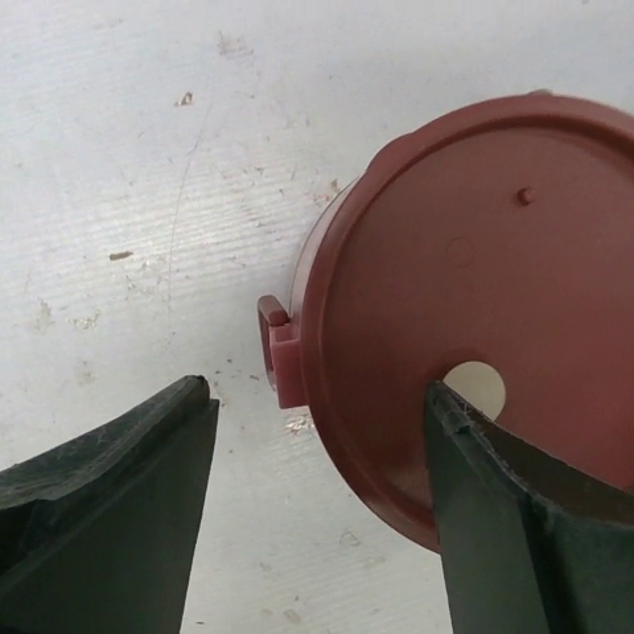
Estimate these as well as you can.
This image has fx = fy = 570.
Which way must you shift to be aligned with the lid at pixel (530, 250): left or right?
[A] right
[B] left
[A]
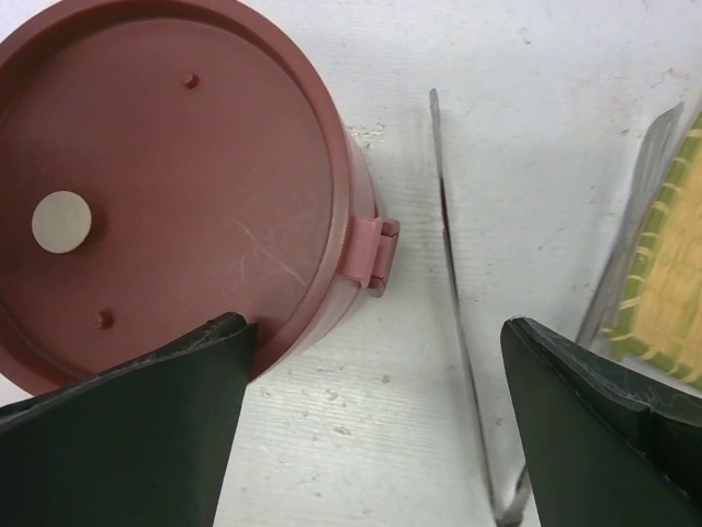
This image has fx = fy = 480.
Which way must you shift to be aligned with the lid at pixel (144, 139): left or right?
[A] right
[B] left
[B]
